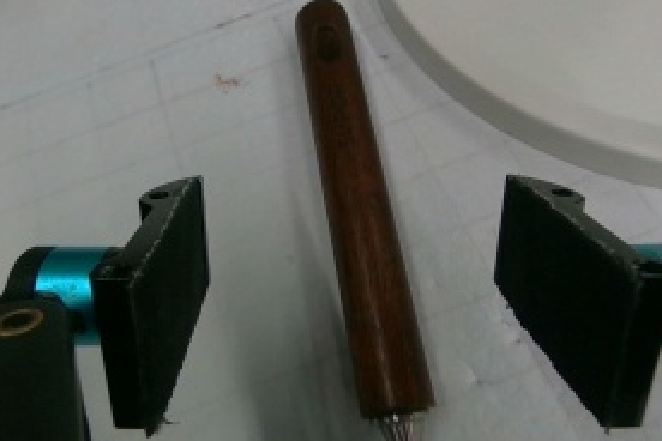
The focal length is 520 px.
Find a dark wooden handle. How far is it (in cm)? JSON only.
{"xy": [387, 346], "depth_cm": 11.9}
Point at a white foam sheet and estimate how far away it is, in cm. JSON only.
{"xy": [61, 85], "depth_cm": 18.9}
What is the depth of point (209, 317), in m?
0.14
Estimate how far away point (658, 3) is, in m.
0.15
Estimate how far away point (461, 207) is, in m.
0.15
